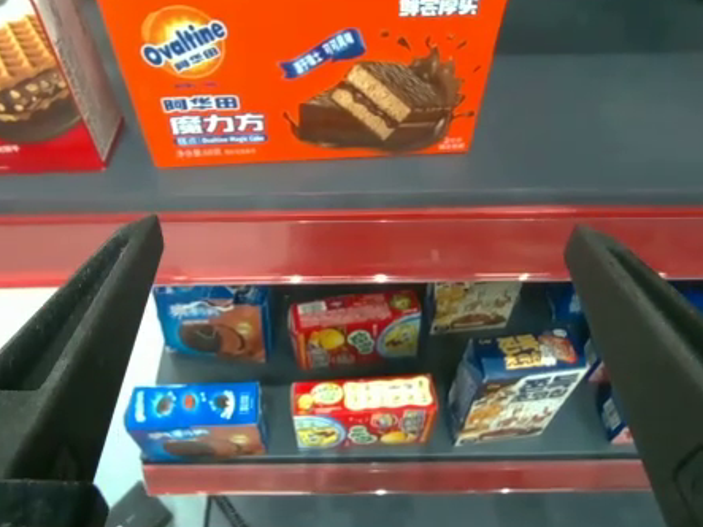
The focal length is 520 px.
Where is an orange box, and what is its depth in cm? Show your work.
Position in the image: (288, 69)
Opposite edges: (122, 72), (487, 72)
Span in the image = 487 - 122 = 365 px
Real span ≈ 15.8 cm
Distance = focal length × real span / span in the image = 520 × 15.8 / 365 = 22.5 cm
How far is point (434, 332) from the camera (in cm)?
60.0
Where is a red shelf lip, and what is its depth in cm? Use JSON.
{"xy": [489, 243], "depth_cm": 24.3}
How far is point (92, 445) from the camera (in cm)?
9.1
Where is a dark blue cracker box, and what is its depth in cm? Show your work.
Position in the image: (192, 423)
Opposite edges: (126, 424), (262, 421)
Span in the image = √((262 - 126)² + (424 - 421)²) = 136 px
Real span ≈ 12.3 cm
Distance = focal length × real span / span in the image = 520 × 12.3 / 136 = 47.0 cm
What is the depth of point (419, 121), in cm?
24.0
